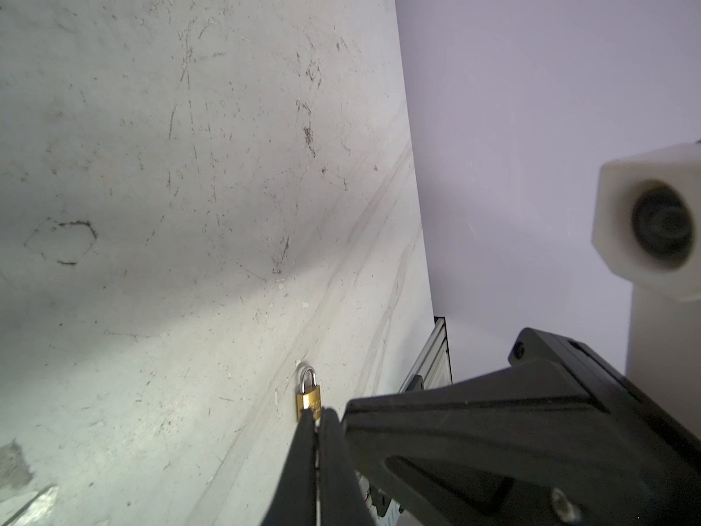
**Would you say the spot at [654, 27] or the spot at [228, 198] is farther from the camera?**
the spot at [654, 27]

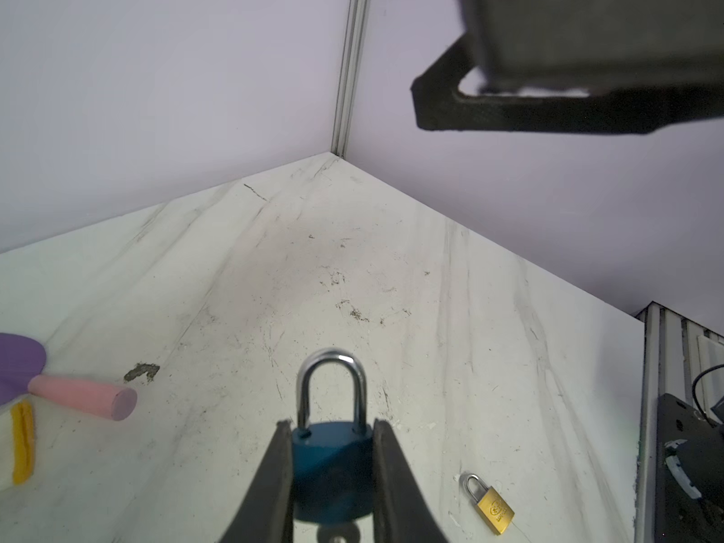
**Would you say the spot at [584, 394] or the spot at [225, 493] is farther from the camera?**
the spot at [584, 394]

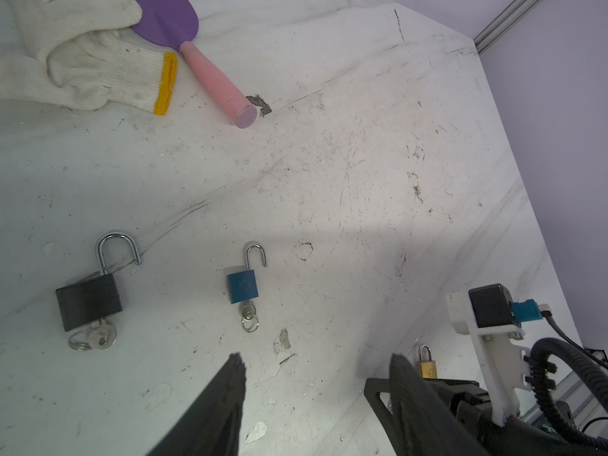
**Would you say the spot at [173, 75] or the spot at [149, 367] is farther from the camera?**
the spot at [173, 75]

